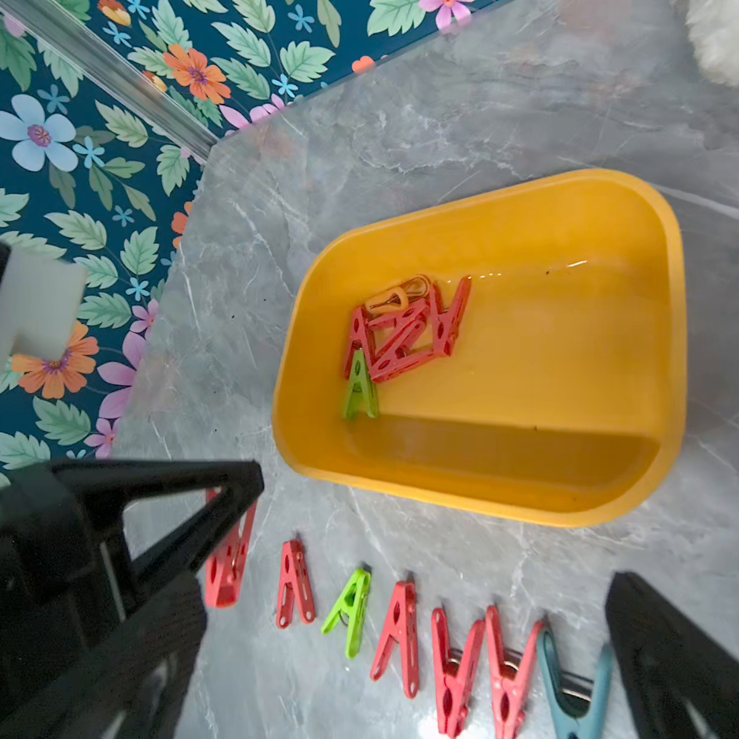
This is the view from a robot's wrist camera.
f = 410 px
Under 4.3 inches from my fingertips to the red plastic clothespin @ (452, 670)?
no
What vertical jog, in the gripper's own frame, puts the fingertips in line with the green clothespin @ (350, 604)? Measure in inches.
7.0 inches down
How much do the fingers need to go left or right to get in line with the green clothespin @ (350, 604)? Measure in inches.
1.2 inches to the left
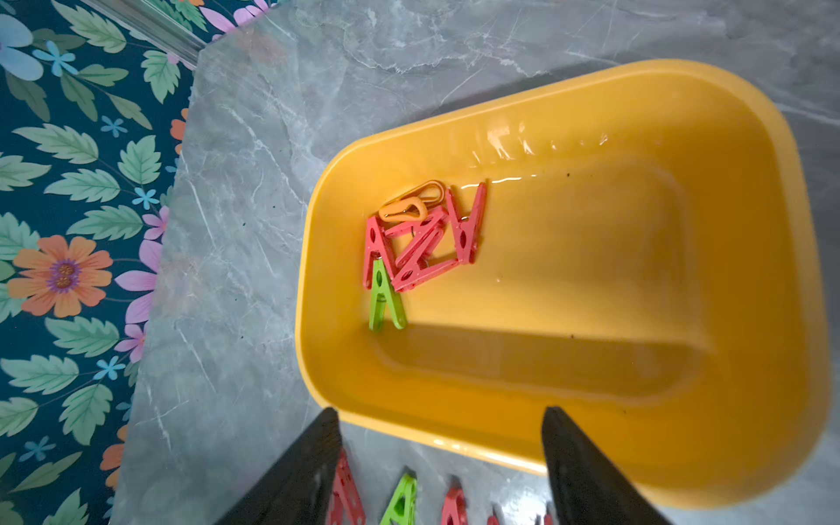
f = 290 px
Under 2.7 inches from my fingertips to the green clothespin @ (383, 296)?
no
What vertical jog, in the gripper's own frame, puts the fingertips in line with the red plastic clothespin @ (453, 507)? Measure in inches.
5.2 inches down
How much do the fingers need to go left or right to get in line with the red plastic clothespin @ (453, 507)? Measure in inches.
0.5 inches to the right
